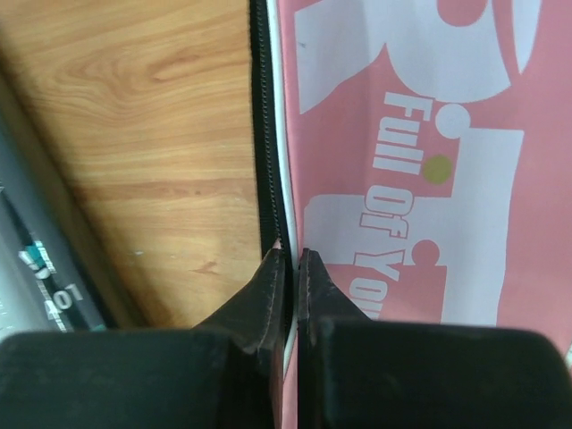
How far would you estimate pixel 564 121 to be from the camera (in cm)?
17.2

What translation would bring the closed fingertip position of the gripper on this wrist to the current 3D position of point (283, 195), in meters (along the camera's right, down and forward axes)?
(0.003, -0.024, -0.019)

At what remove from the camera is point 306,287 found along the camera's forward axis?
0.102 m

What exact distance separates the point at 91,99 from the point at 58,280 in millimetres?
159

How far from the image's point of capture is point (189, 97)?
29.4cm

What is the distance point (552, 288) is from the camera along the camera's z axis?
0.621 feet

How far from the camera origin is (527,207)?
18.2 cm

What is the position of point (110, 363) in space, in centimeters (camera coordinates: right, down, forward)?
(-1.5, 1.3, 3.3)

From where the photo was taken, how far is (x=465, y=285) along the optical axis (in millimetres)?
189

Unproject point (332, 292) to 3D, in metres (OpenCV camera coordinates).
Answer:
(0.012, 0.020, 0.098)

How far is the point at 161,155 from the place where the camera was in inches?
12.33

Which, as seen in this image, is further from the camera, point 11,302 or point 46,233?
point 11,302

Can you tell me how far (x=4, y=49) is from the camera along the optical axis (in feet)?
1.272

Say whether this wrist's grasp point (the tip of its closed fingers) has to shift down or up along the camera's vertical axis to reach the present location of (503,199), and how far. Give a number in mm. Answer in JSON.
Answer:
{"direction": "up", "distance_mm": 24}

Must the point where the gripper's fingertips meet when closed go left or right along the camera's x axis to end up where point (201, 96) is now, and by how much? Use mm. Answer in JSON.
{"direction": "left", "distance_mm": 60}

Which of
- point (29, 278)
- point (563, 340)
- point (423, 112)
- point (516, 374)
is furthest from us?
point (29, 278)

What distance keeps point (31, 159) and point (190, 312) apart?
194mm

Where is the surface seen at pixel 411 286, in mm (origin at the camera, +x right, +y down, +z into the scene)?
(60, 34, 182)

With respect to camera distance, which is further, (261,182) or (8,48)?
(8,48)

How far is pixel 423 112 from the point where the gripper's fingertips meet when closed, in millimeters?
90

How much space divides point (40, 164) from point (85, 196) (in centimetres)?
4.5

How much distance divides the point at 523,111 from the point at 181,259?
25.6 cm

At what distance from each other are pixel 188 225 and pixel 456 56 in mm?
225

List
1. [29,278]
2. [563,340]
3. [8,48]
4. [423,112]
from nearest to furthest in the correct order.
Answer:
[423,112]
[563,340]
[29,278]
[8,48]

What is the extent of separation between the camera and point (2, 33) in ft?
1.269

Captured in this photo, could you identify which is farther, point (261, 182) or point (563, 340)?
point (261, 182)
